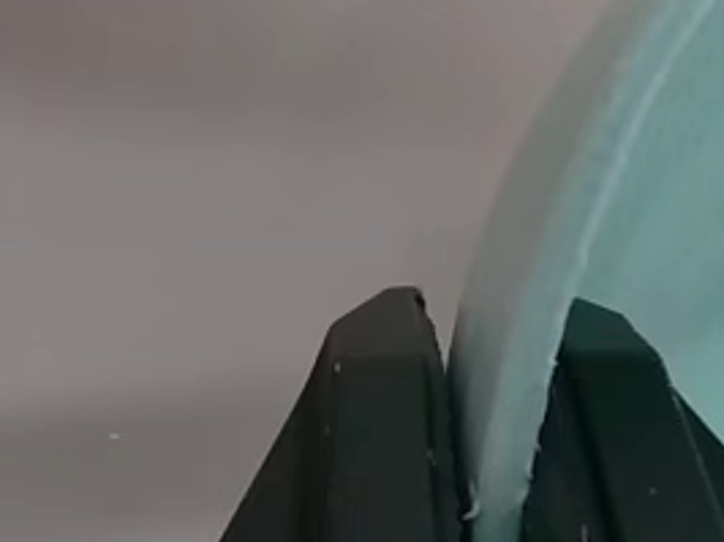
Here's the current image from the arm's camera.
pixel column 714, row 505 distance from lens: 6.7 cm
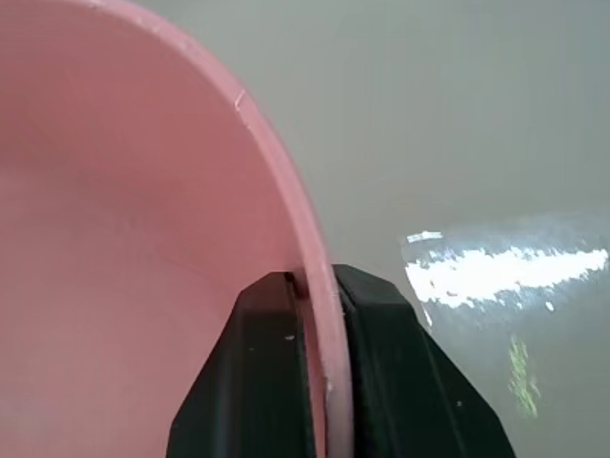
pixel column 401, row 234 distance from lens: 14.5 cm
